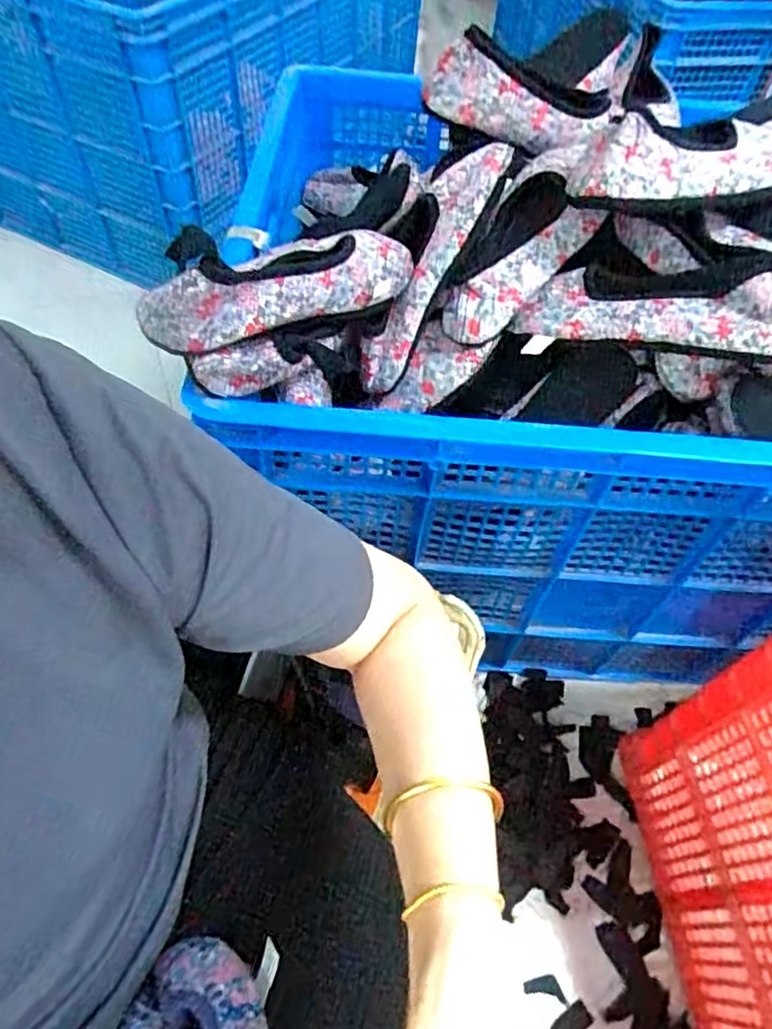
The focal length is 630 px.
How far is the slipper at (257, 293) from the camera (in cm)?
50.1
